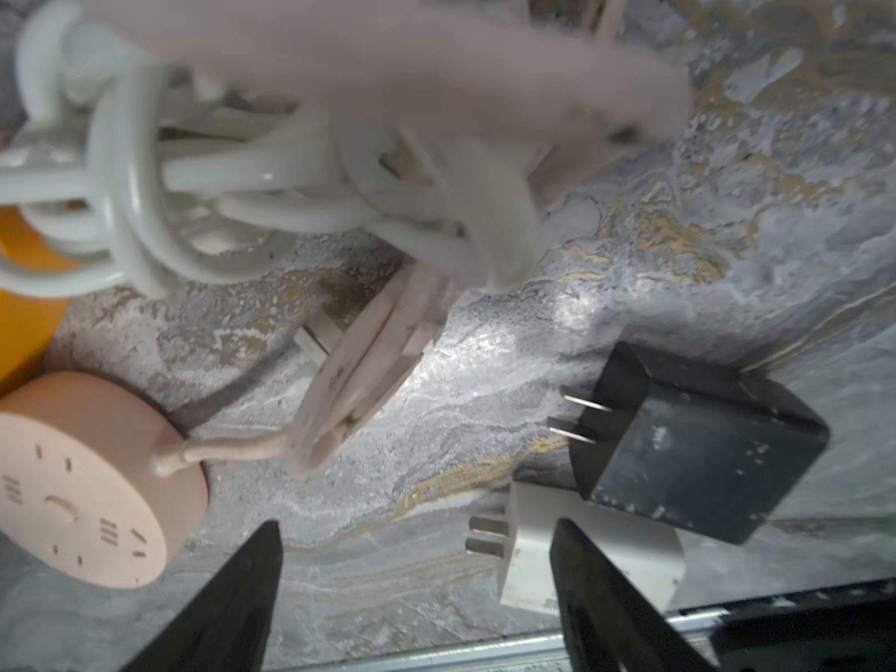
**left/right distance from the fingertips to the round pink socket at (67, 483)
A. right: 15.3 centimeters
B. left: 15.3 centimeters**
B

**How far is it, along the gripper's heading, from the fingertips to the white plug at (533, 553)?
A. 2.7 centimeters
B. 4.9 centimeters**
A

**Which direction along each gripper axis, and how far, to get the fingertips on the black plug at (695, 454)?
A. left: 7.9 centimeters, then up: 0.8 centimeters, then forward: 2.1 centimeters
B. right: 7.9 centimeters, then up: 0.8 centimeters, then forward: 2.1 centimeters**
B

**The white plug at (533, 553), left or right of the fingertips, and how much?
A. left: 4.0 centimeters
B. right: 4.0 centimeters**
B

**Tell me the along-axis distance from the gripper's tips to the round pink socket at (67, 483).
A. 5.3 centimeters
B. 10.4 centimeters**
A

**What's the image-vertical offset of the white plug at (533, 553) from the gripper's line in the wrist camera?
A. up: 4.3 centimeters
B. down: 4.3 centimeters**
B

